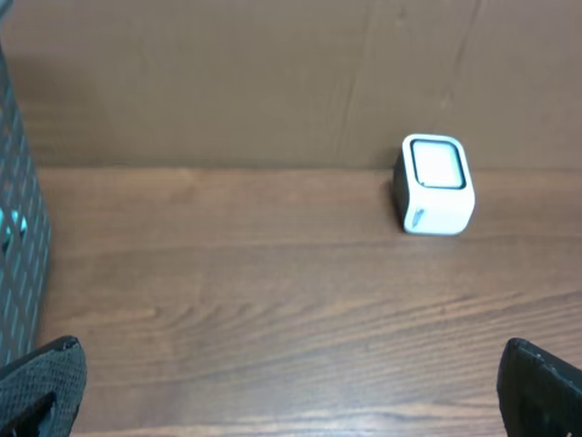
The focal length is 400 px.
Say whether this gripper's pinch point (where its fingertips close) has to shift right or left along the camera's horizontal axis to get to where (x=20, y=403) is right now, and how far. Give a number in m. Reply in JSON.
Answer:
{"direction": "left", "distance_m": 0.048}

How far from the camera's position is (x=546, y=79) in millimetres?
590

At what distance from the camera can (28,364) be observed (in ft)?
0.25

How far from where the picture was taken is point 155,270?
1.520 feet

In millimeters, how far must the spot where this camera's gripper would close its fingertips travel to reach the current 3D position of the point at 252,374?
313

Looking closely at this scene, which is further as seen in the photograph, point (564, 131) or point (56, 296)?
point (564, 131)

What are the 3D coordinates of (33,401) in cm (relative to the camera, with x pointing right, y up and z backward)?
(-5.0, -3.5, -7.5)

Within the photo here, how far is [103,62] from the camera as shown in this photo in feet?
1.66

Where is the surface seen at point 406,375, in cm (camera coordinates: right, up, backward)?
(11.7, -15.9, -39.7)

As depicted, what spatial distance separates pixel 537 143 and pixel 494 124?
0.334 ft

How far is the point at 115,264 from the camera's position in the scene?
1.521 ft

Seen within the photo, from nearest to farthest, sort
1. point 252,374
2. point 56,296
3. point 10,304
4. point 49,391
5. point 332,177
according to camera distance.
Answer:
1. point 49,391
2. point 10,304
3. point 252,374
4. point 56,296
5. point 332,177

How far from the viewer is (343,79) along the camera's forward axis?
0.56 m

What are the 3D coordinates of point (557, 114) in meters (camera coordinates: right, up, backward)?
(0.428, 0.167, -0.632)

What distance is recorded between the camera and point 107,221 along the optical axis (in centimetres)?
51.2

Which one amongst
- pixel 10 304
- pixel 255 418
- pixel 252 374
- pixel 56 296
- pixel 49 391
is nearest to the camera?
pixel 49 391

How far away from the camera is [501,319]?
0.46m

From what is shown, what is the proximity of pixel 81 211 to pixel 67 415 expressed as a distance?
49.4cm

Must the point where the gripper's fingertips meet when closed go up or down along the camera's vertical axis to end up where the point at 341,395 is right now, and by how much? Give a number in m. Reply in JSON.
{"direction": "down", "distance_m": 0.136}

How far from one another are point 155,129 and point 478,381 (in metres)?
0.52

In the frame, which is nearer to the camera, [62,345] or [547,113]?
[62,345]

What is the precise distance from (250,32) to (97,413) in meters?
0.46

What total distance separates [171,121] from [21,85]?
0.20 metres

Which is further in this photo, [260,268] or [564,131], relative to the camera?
[564,131]

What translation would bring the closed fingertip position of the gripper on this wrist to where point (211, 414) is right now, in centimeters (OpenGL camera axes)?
(-7.0, -14.3, -25.7)

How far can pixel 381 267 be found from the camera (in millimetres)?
501

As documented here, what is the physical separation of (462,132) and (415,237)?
21.4cm
